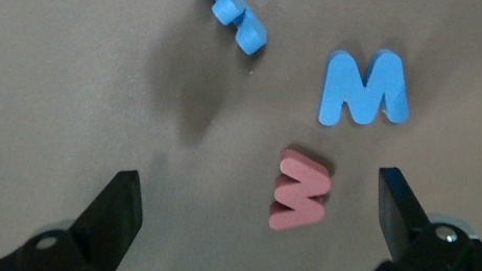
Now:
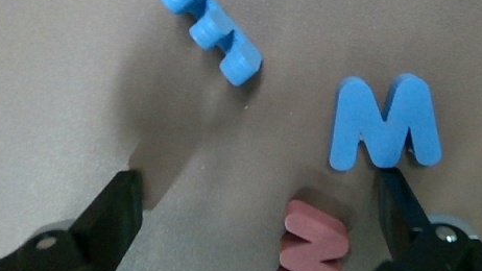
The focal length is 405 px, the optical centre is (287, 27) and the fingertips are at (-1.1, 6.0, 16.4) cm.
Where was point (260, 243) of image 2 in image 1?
[258, 183]
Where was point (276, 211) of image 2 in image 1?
[273, 156]
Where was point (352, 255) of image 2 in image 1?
[333, 194]
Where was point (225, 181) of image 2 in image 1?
[231, 133]
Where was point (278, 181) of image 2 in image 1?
[275, 133]
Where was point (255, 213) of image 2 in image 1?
[255, 158]
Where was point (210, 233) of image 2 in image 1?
[217, 176]
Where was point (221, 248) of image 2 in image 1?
[226, 187]
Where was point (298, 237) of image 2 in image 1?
[290, 177]
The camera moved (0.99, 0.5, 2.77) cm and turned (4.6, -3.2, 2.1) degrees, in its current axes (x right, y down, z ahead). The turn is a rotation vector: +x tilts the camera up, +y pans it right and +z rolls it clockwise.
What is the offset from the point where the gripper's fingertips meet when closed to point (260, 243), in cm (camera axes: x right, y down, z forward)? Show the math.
Same point in image 1: (258, 183)
Lens distortion: small
Without the rotation = (258, 183) rotated by (-4.6, 3.2, -2.1) degrees = (287, 222)
Shift in x = 287 - 260 = 27 px
Pixels from centre = 287 - 287 = 0 px
Depth = (focal length * move right - pixels from centre * move ahead) / shift = (405 * 0.99 - 0 * 2.77) / 27 = (400.95 - 0) / 27 = 400.95 / 27 = 14.8 cm
Right of the camera = (x - centre x) * depth / focal length = (260 - 287) * 14.8 / 405 = -1.0 cm
Down from the camera = (y - centre y) * depth / focal length = (243 - 27) * 14.8 / 405 = 7.9 cm
Offset = (right, down, depth) - fingertips = (-1.0, 7.9, 14.8) - (-1.1, 6.0, 16.4) = (0.1, 1.9, -1.6) cm
Would closing now pinch that exact spot? no
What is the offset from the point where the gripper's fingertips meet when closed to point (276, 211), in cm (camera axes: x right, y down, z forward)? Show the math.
Same point in image 1: (273, 156)
Lens distortion: small
Without the rotation = (273, 156) rotated by (-4.6, 3.2, -2.1) degrees = (301, 193)
Shift in x = 301 - 276 = 25 px
Pixels from centre = 301 - 287 = 14 px
Depth = (focal length * move right - pixels from centre * move ahead) / shift = (405 * 0.99 - 14 * 2.77) / 25 = (400.95 - 38.78) / 25 = 362.17 / 25 = 14.5 cm
Right of the camera = (x - centre x) * depth / focal length = (276 - 287) * 14.5 / 405 = -0.4 cm
Down from the camera = (y - centre y) * depth / focal length = (211 - 27) * 14.5 / 405 = 6.6 cm
Offset = (right, down, depth) - fingertips = (-0.4, 6.6, 14.5) - (-1.1, 6.0, 16.4) = (0.7, 0.6, -1.9) cm
Would closing now pinch that exact spot? yes
